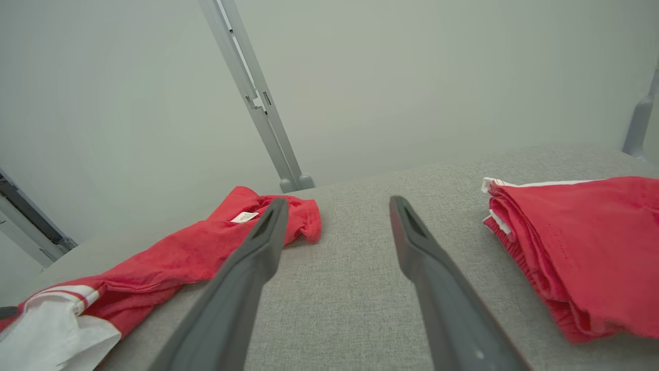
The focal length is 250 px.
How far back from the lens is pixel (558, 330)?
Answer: 16.7 cm
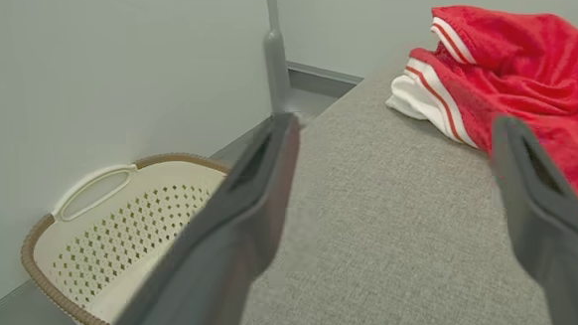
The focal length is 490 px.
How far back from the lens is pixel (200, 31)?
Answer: 75.0 cm
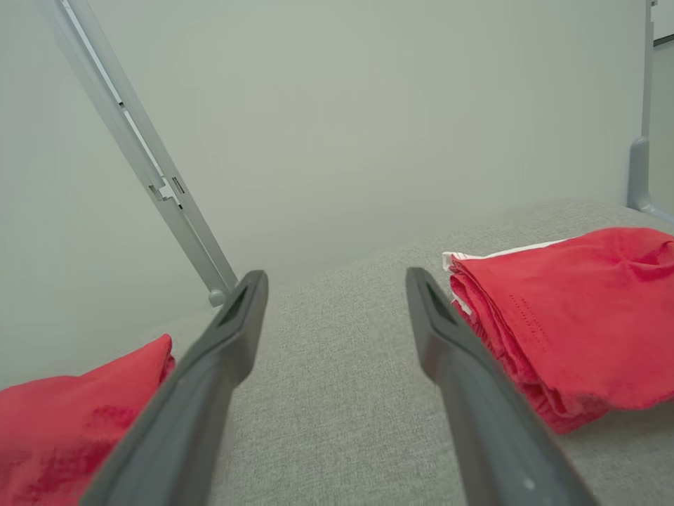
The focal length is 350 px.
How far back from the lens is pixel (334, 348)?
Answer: 29.8 cm
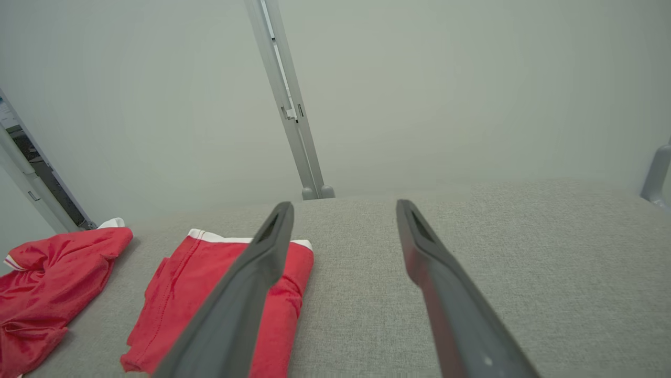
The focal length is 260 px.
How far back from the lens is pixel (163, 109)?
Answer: 79.5 cm
